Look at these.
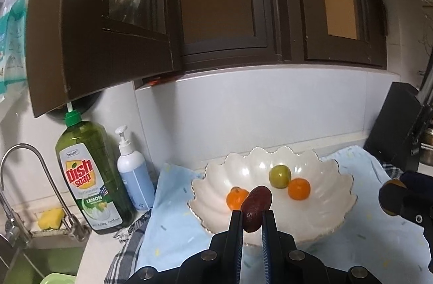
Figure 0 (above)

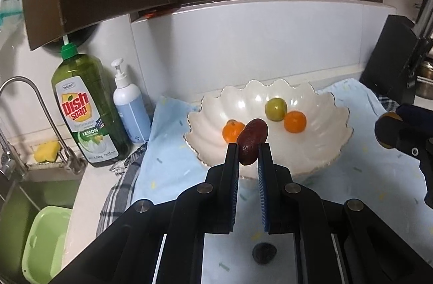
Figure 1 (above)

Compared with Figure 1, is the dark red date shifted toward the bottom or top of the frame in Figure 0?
Bottom.
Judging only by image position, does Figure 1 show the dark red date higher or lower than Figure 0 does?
Higher.
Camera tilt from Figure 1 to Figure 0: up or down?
Up.
